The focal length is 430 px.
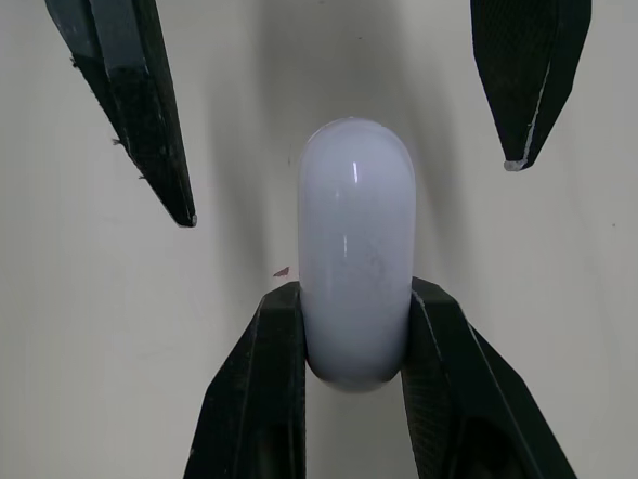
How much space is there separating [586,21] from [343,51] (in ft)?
0.39

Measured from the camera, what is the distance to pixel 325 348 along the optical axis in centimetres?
7.6

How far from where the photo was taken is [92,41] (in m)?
0.07

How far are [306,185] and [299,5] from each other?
0.473ft

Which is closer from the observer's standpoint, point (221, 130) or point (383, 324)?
point (383, 324)

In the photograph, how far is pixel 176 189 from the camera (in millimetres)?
80

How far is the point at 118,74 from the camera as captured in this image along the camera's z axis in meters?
0.07

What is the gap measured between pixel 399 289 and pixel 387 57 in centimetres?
14.2

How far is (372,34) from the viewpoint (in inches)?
7.37

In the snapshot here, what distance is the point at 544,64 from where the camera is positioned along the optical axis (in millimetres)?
84

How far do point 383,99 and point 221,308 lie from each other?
0.11 meters

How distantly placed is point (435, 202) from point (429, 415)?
4.75 inches

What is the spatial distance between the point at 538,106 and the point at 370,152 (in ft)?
0.13

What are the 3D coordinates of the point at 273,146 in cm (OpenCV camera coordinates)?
(-1.9, -3.7, 17.2)

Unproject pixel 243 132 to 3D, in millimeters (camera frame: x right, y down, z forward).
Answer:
(-31, -43, 172)

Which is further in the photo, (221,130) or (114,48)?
(221,130)

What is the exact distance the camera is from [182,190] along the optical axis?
8.1 cm

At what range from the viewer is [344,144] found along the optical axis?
0.245 ft

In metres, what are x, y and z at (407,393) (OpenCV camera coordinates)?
(0.017, 0.029, 0.080)

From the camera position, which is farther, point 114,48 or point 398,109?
point 398,109

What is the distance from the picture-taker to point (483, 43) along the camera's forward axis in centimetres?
10.1
